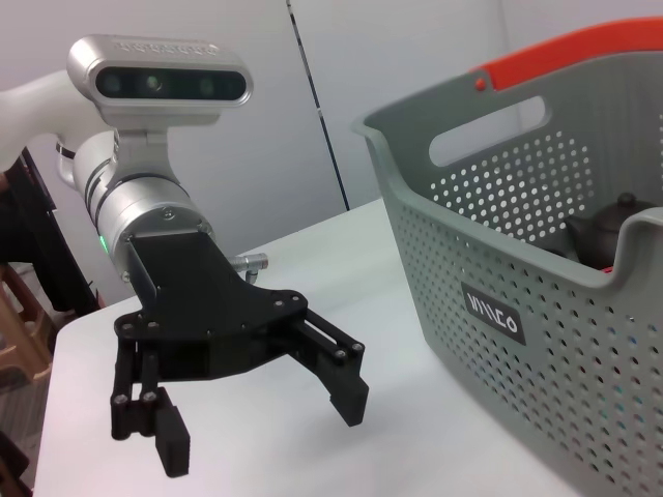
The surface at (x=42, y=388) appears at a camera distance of 2188 millimeters.
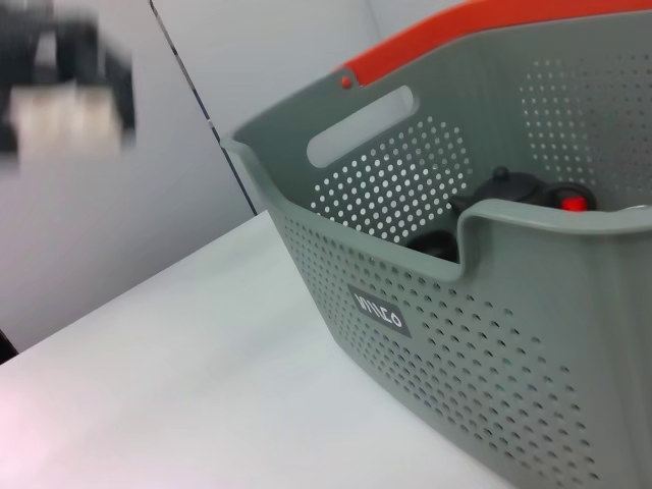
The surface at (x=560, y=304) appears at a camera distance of 211 millimeters.
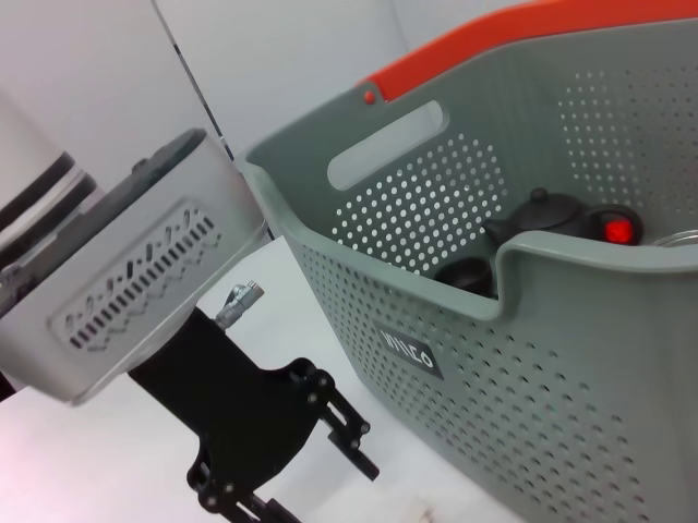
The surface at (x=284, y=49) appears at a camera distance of 895 millimeters.
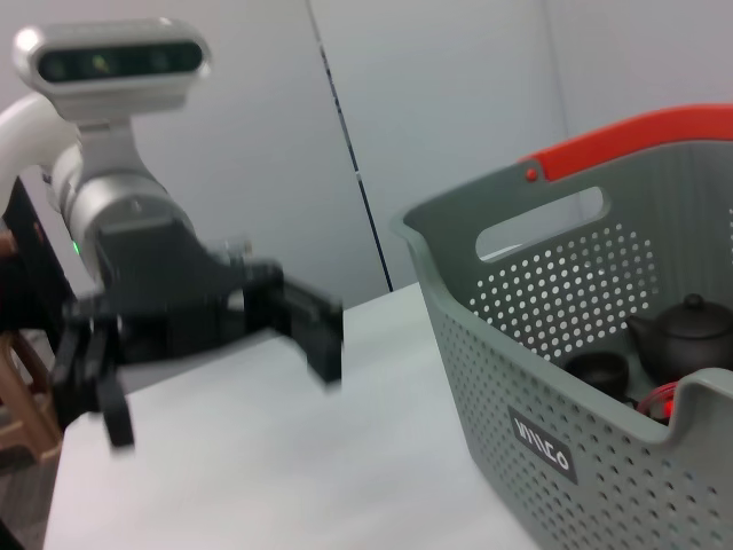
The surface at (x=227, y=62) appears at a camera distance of 885 millimeters.
